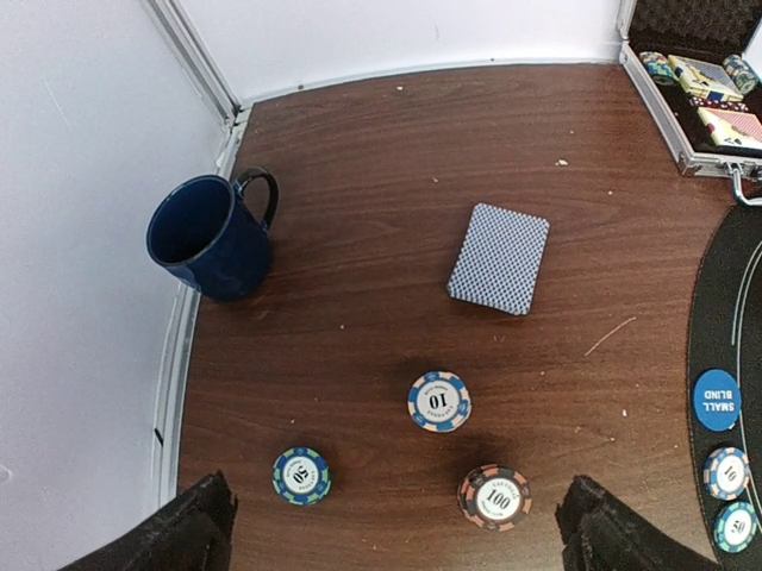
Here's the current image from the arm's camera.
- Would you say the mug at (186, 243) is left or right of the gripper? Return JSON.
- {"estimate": "left"}
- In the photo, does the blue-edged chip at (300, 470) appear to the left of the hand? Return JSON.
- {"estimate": true}
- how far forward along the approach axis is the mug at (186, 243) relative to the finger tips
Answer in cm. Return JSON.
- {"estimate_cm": 26.7}
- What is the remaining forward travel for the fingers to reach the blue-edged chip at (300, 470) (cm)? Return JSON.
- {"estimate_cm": 12.1}
